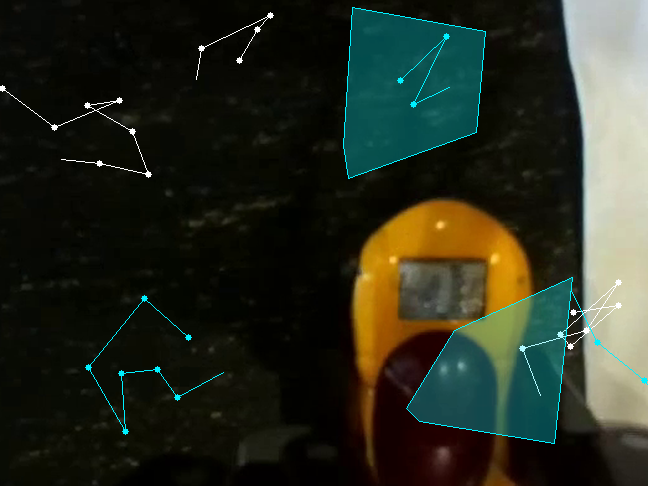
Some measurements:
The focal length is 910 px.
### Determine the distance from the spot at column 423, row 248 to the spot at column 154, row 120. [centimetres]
6.0

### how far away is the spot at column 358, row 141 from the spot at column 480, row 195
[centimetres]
2.7

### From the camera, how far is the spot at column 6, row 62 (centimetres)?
17.5

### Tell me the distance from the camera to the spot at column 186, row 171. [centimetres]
18.1

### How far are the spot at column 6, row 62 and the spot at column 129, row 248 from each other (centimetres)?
4.3

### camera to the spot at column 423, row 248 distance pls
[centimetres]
15.8

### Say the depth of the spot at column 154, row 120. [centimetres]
17.9

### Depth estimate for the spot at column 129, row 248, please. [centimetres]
18.2

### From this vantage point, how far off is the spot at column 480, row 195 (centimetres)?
18.6

